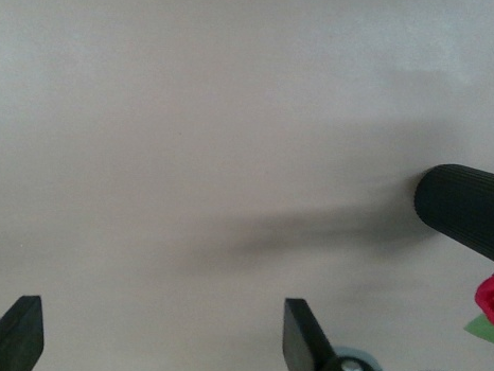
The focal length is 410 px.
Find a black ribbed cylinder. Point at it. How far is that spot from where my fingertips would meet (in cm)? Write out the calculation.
Where the fingertips would meet: pixel (167, 306), depth ≈ 16.4 cm
Black ribbed cylinder: pixel (465, 202), depth ≈ 47.4 cm
Ahead = object depth - fingertip depth = 47.4 - 16.4 = 31.0 cm
Right of the fingertips ≈ 32.7 cm
Down from the fingertips ≈ -0.7 cm
Straight-line distance = sqrt(ahead^2 + right^2 + down^2) = sqrt(31.0^2 + 32.7^2 + (-0.7)^2) = 45.1 cm
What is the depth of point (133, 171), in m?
0.563
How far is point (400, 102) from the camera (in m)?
0.556
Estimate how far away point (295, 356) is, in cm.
13.4
